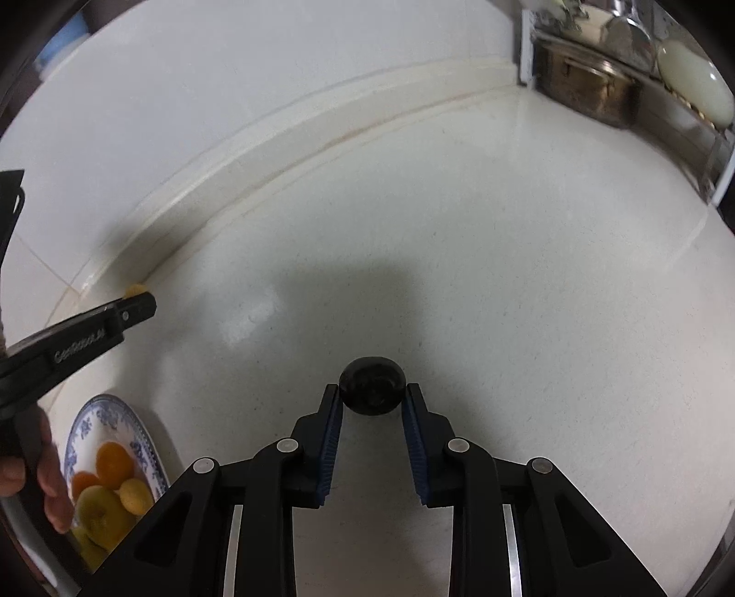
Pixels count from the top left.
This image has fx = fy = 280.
how far away is the small dark round fruit from the camera in this shot
1. 109mm 2. 71mm
Answer: 1. 109mm
Please work out how wide the small dark round fruit is.
1. 52mm 2. 100mm 3. 27mm
Answer: 3. 27mm
